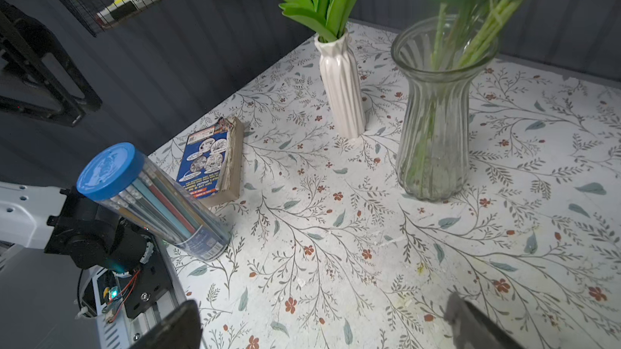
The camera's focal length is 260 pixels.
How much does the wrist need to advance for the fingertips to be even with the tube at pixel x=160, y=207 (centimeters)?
19.0

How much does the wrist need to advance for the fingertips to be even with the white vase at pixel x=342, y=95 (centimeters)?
36.7

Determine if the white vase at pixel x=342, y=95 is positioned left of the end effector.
no

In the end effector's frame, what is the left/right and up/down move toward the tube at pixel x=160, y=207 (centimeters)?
left: 20.3, down: 8.6

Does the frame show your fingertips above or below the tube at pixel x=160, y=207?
below

